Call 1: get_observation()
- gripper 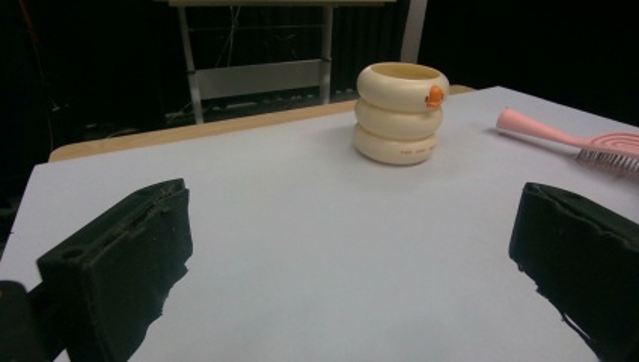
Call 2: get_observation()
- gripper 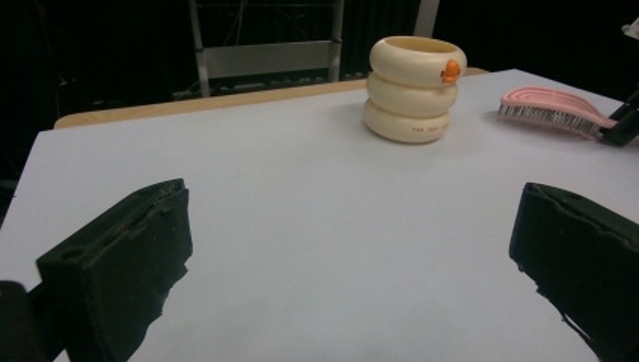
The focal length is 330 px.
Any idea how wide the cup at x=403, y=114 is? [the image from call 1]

~9.8 centimetres

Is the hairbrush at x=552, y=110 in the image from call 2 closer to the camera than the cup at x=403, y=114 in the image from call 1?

no

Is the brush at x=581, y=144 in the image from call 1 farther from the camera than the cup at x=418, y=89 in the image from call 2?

yes

